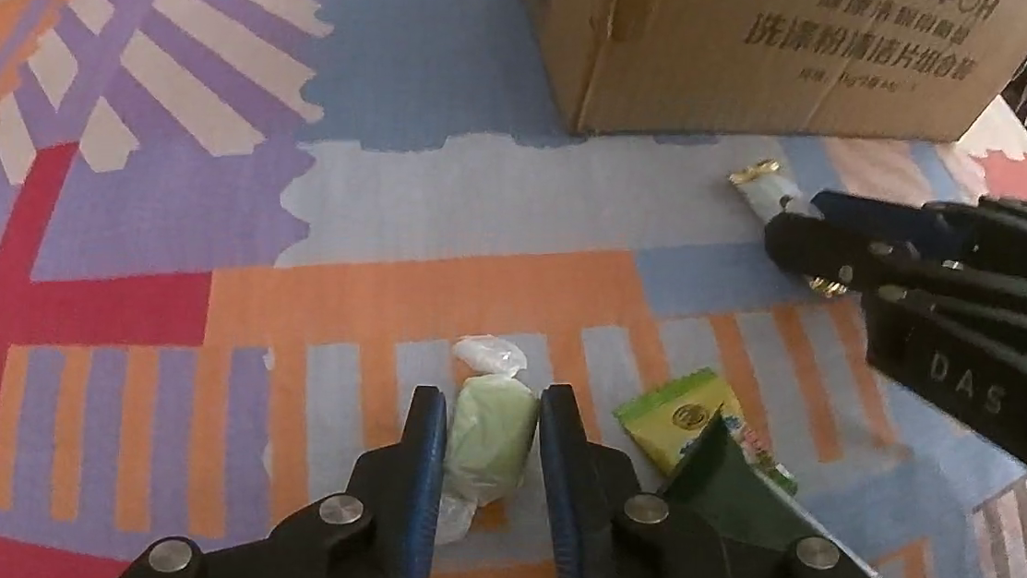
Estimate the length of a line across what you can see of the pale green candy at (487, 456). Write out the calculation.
Actual size: about 2.9 cm
Edge pixels: (478, 503), (503, 376)
Apparent size = sqrt((503 - 478)^2 + (503 - 376)^2) = 129 px
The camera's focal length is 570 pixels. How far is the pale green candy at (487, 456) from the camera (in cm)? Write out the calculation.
Distance = focal length * actual size / apparent size = 570 * 2.9 / 129 = 12.8 cm
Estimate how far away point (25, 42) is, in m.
0.22
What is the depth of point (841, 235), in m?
0.14
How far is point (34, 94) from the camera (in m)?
0.20
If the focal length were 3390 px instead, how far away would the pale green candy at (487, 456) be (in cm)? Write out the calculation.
Distance = focal length * actual size / apparent size = 3390 * 2.9 / 129 = 76.2 cm
